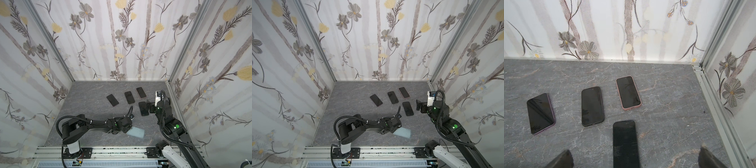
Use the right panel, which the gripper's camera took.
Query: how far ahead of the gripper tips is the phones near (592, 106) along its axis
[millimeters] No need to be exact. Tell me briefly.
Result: Approximately 318 mm.
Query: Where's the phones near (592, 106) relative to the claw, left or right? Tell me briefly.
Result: From what I can see, left.
